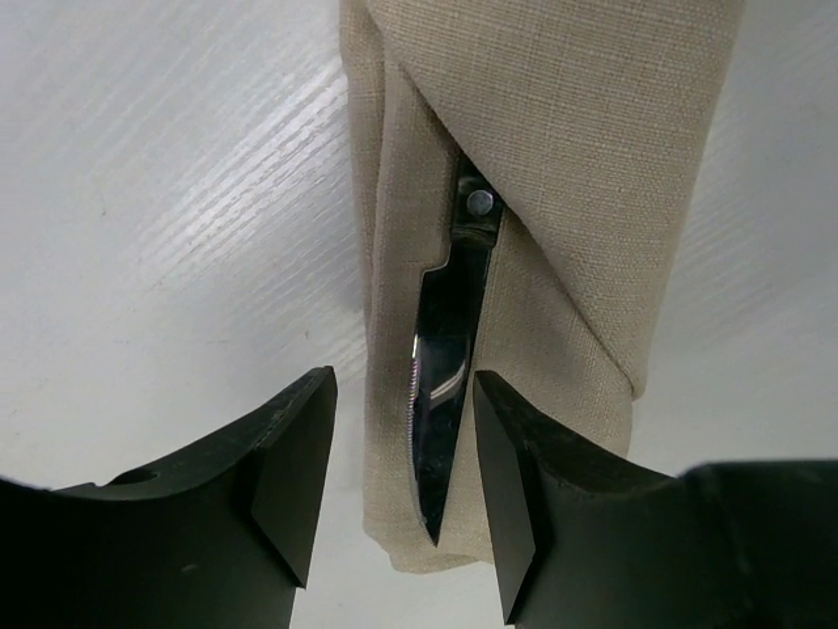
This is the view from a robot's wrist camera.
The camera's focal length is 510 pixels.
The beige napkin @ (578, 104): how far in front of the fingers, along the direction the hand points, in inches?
About 1.0 in.
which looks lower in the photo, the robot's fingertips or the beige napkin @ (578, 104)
The robot's fingertips.
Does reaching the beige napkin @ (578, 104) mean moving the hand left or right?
Right.
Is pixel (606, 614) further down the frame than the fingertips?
Yes.
